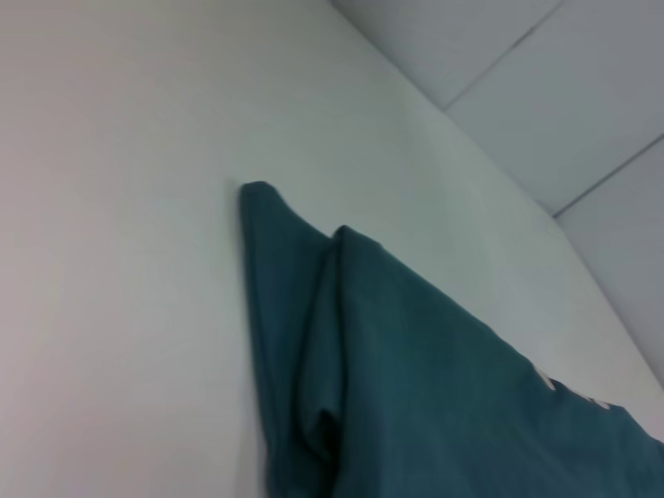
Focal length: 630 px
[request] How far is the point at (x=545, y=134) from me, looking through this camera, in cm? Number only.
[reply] 121.4
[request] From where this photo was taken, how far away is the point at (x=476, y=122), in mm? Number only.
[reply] 1171
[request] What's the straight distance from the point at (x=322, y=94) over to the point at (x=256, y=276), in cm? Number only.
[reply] 36.7
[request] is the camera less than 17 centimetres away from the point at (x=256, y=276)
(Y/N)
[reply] N
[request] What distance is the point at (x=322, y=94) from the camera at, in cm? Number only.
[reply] 63.8
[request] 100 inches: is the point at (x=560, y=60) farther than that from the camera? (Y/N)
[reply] N
